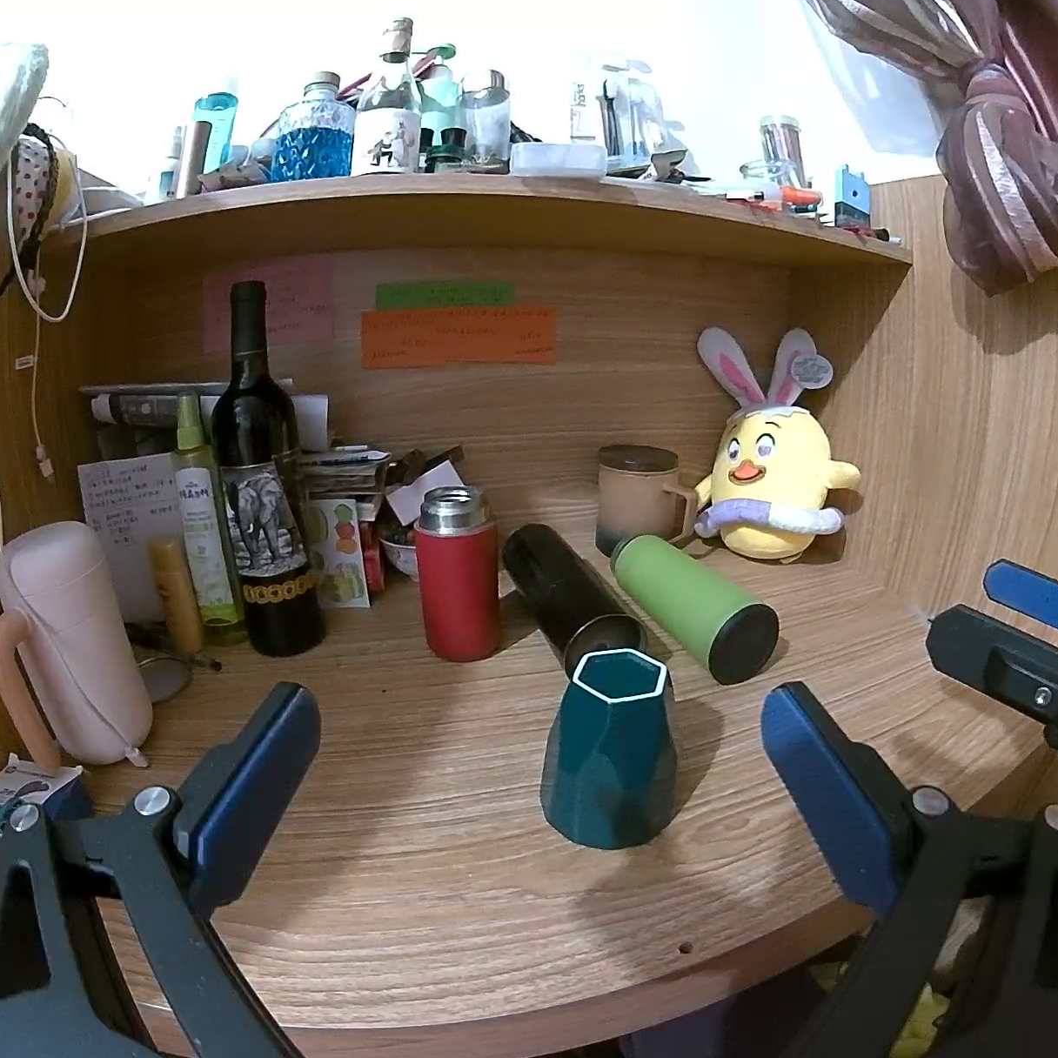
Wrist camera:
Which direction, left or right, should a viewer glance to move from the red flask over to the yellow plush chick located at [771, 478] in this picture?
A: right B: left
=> A: right
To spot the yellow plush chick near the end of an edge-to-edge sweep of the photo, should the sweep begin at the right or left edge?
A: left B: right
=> A: left
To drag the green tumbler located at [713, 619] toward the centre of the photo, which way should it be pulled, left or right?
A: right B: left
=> B: left
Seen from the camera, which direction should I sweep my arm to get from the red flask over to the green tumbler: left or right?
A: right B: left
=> A: right
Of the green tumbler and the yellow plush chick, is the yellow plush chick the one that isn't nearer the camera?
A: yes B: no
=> A: yes
